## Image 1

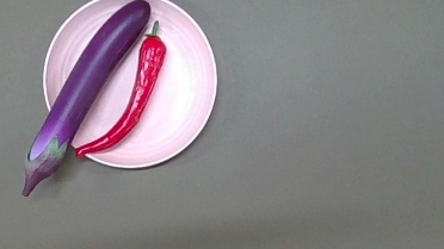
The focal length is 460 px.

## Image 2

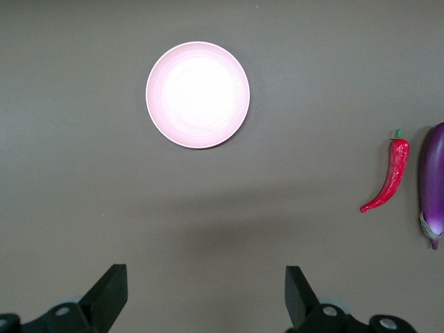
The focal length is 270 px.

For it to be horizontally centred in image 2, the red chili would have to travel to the left.
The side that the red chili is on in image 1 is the left.
